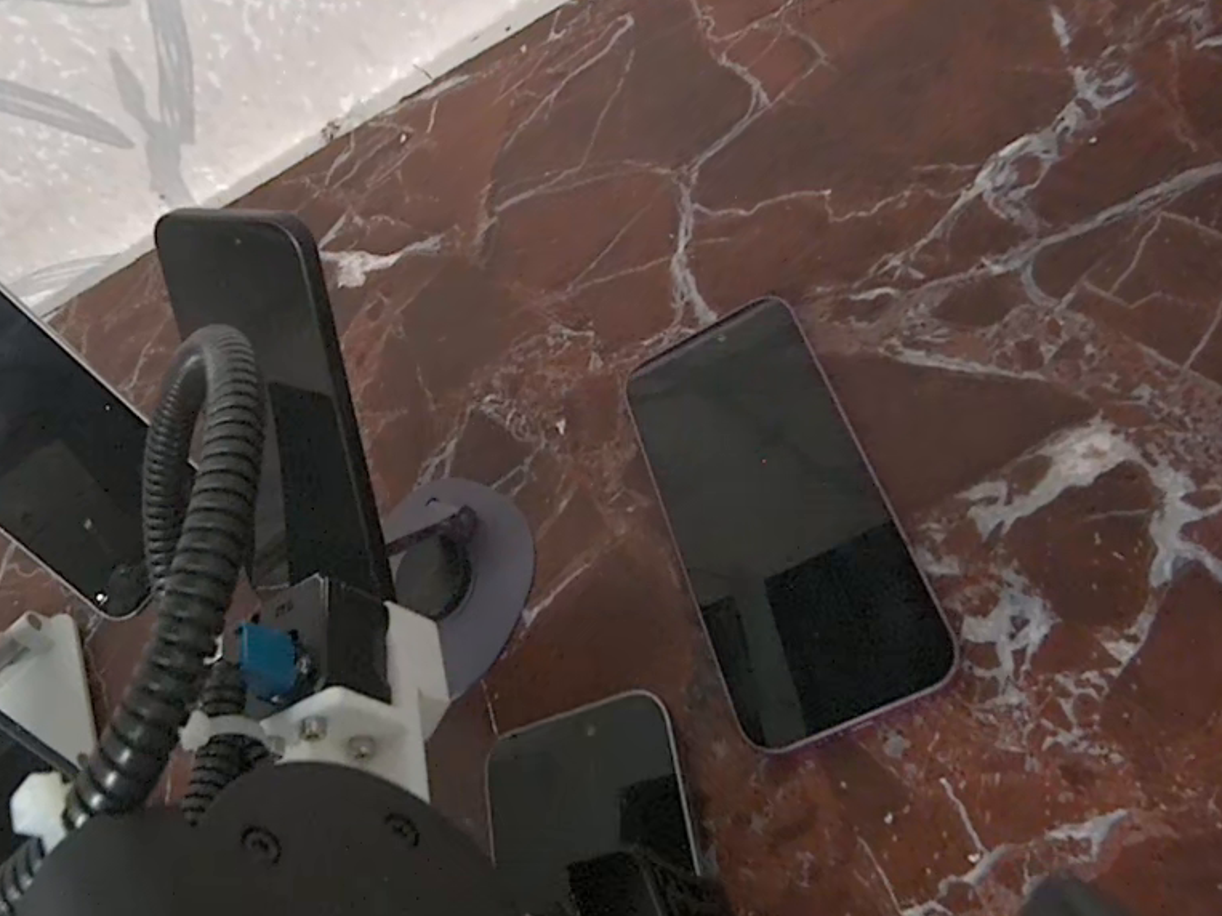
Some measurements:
**Question:** Find the distance between the phone at <812, 596> and the camera. (Unit: cm)
**Answer:** about 35.1 cm

**Question:** how long is the phone at <812, 596> actually, not in the image
(Unit: cm)
**Answer:** about 14.5 cm

**Question:** Do you know how wide the phone at <812, 596> is in cm?
**Answer:** about 7.0 cm

